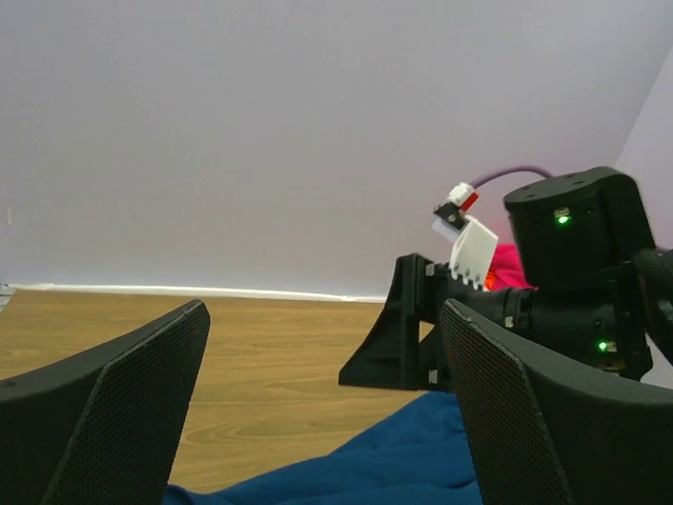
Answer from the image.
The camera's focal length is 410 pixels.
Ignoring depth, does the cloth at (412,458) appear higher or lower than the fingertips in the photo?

Lower.

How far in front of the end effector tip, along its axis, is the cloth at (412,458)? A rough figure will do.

6 cm.

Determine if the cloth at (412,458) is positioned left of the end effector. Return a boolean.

False

